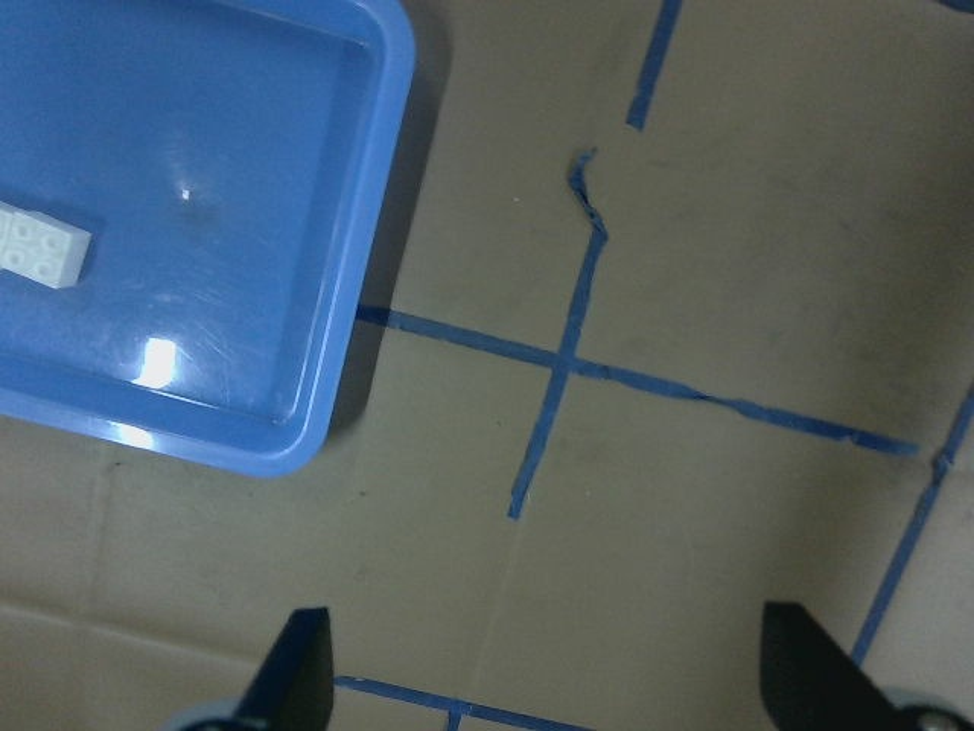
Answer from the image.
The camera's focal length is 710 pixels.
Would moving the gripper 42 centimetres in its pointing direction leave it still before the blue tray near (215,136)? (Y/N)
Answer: N.
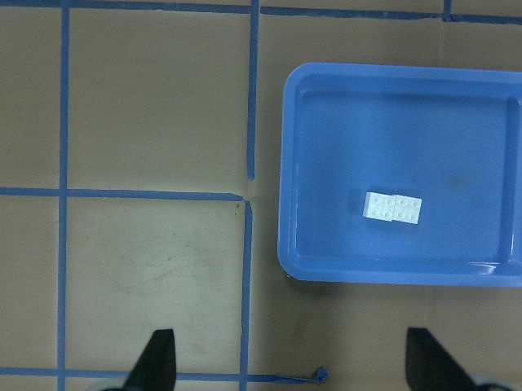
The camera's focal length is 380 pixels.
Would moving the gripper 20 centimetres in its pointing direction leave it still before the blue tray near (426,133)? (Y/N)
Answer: Y.
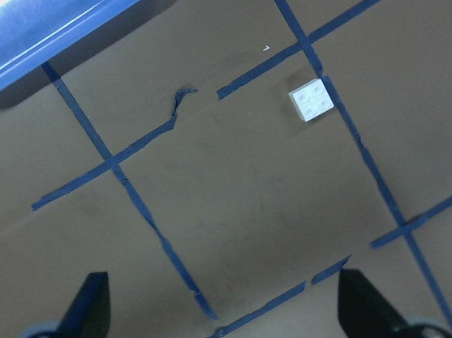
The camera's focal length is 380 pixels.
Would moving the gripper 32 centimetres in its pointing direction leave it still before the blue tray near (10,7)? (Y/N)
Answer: N.
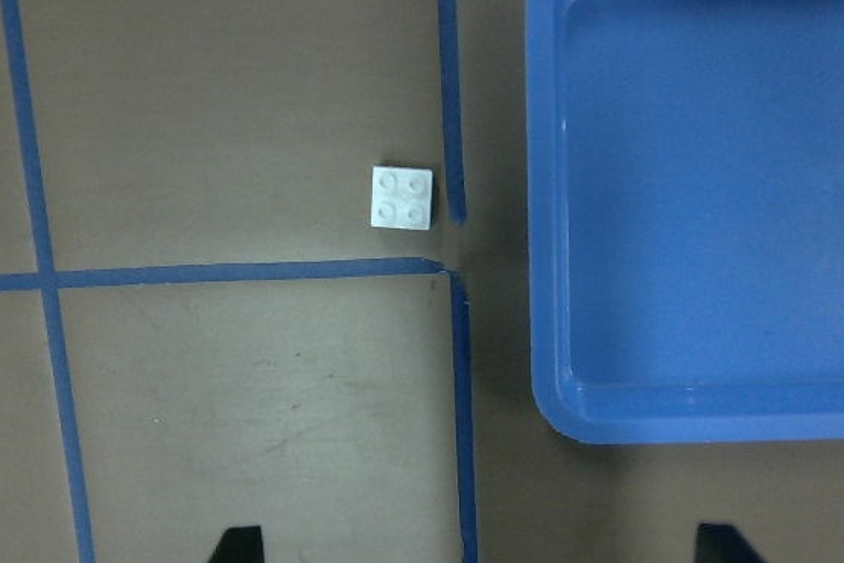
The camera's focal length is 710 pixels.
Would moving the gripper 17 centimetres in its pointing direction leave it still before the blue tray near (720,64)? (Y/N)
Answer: Y.
